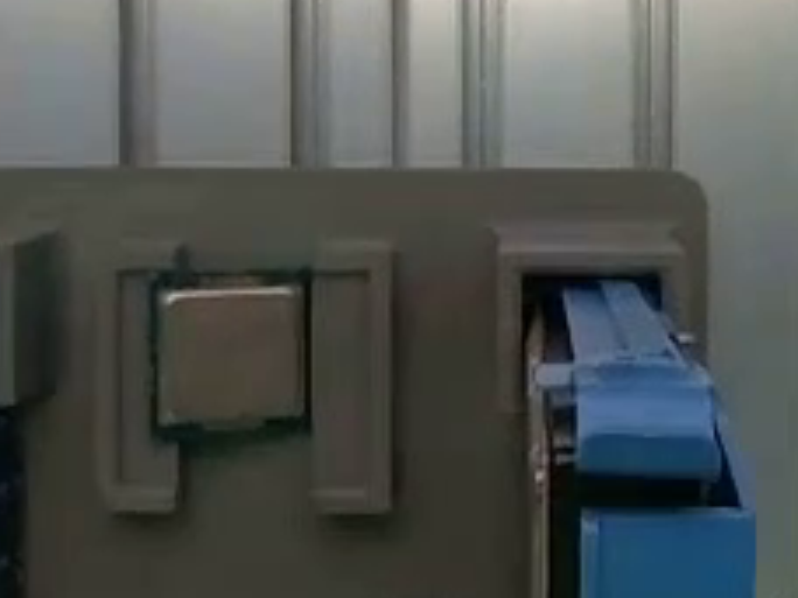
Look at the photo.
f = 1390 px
I'm curious how wide the processor chip seen at (x=229, y=358) is.

3.3 cm

Tell me the distance from the camera to the processor chip seen at (x=229, y=358).

30.5 cm

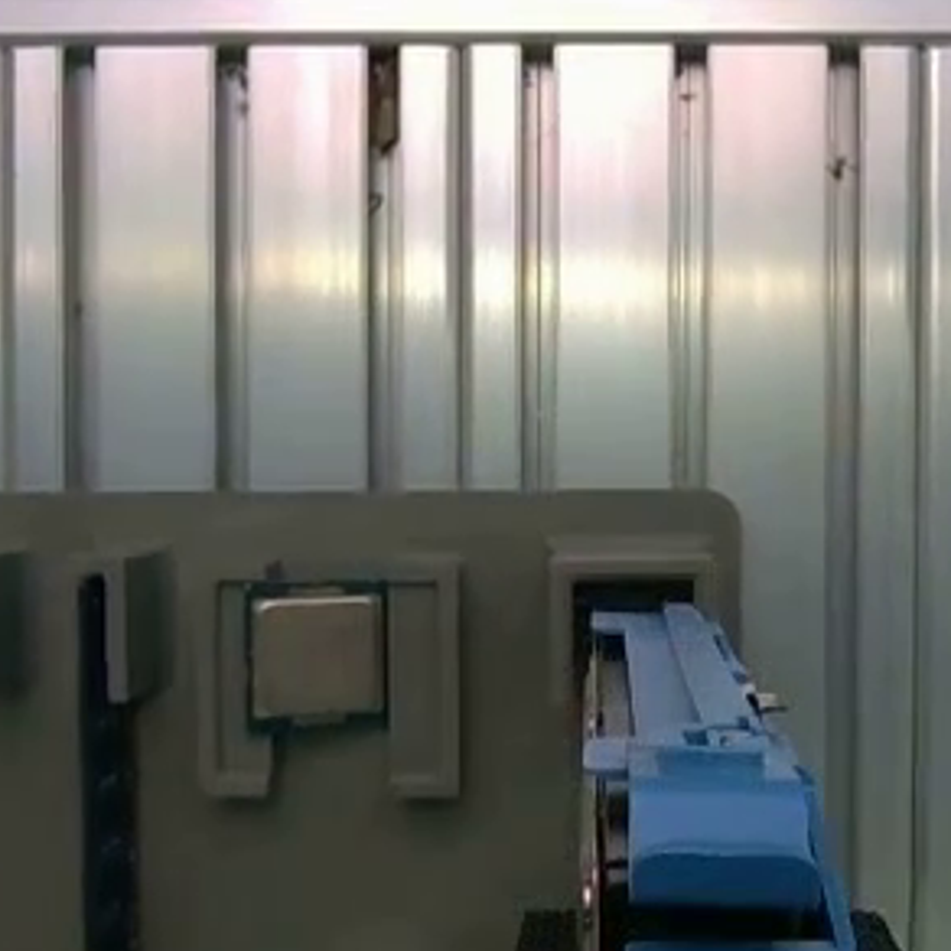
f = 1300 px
I'm curious how wide the square chip seen at (x=320, y=659) is.

3.2 cm

Tell me the distance from the camera to the grey holder seen at (x=30, y=910).

33.2 cm

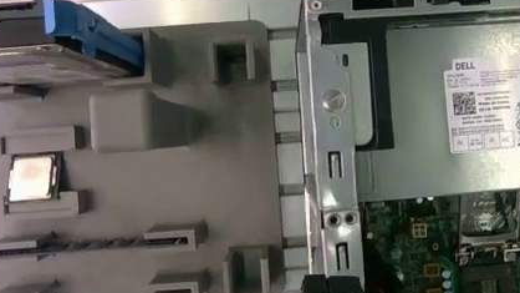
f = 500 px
I'm curious how wide the small chip seen at (x=32, y=178) is.

3.7 cm

Tell me the distance from the camera to the disk seen at (x=15, y=41).

22.1 cm

